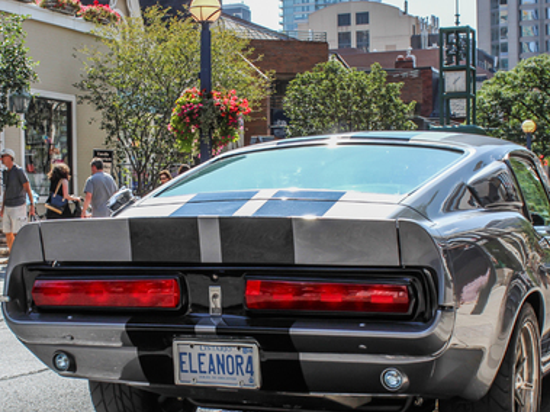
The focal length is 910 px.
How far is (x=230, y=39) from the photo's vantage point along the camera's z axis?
2457 cm

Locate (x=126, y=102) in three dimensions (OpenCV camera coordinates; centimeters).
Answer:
(-386, -271, 2370)

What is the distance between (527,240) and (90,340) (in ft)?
6.63

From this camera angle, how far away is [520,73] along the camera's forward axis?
4537 centimetres

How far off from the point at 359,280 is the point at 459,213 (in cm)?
68

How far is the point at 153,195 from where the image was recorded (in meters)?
4.54

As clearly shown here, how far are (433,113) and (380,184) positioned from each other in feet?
239

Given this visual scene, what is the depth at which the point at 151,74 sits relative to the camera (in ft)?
76.9

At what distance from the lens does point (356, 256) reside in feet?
10.8

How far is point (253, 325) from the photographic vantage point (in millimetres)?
3384

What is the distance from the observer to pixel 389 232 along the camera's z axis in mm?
3263

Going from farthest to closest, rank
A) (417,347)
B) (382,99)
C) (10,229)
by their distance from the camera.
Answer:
1. (382,99)
2. (10,229)
3. (417,347)

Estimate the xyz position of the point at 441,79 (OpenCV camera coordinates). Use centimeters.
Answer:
(506, -385, 2772)

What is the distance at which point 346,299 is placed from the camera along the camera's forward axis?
3.30m

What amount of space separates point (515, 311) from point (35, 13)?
20870mm

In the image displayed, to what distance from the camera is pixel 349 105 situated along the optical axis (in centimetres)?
4240

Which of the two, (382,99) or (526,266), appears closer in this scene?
(526,266)

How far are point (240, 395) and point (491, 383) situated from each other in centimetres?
98

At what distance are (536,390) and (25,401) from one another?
294 cm

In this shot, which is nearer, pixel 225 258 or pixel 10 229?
pixel 225 258

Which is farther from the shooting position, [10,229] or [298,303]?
[10,229]

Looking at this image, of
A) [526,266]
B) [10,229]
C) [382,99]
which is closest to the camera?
[526,266]

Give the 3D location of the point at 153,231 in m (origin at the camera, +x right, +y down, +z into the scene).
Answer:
(-0.48, 0.10, 3.58)
